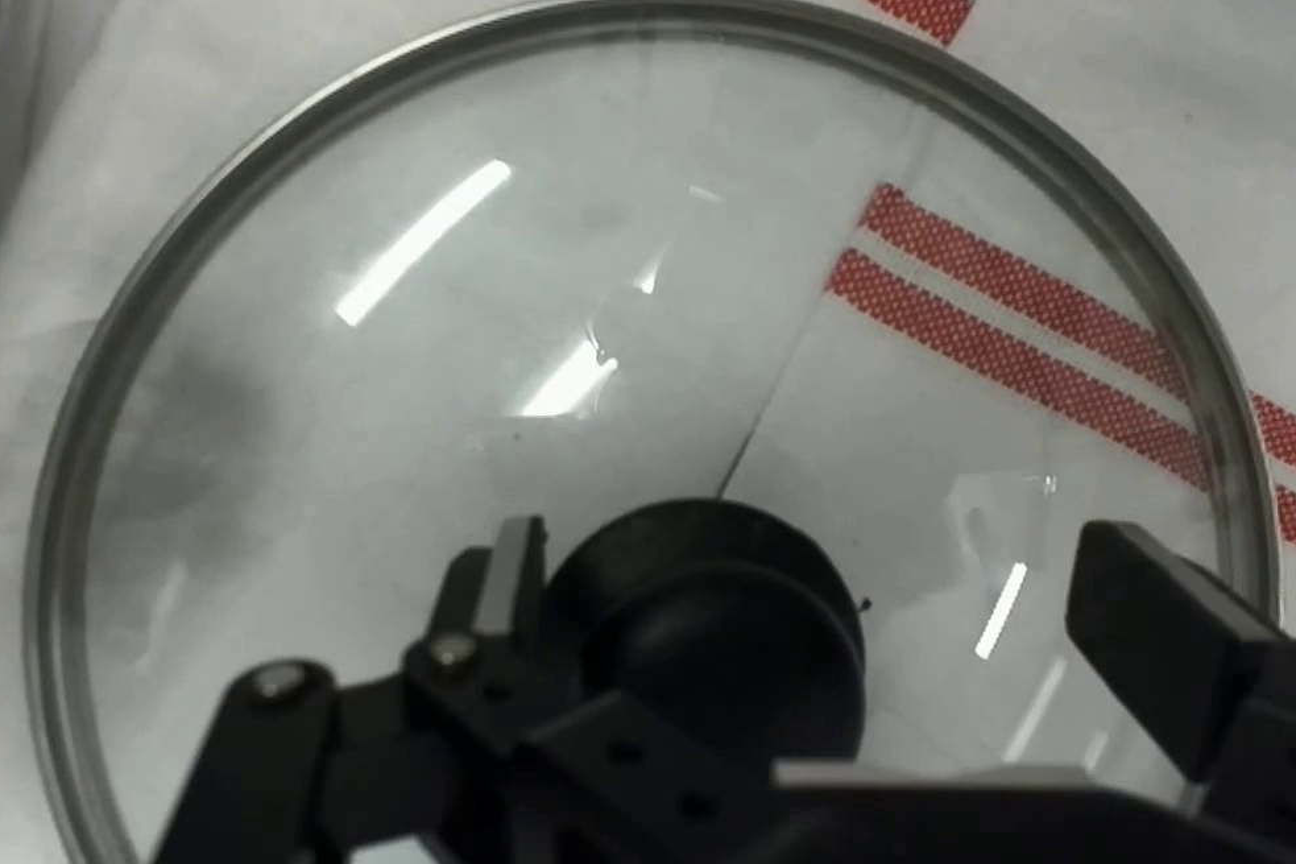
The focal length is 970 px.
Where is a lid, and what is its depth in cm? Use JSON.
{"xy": [588, 278], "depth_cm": 20.1}
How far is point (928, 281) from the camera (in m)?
0.205
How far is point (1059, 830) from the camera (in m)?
0.082
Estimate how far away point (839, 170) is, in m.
0.202
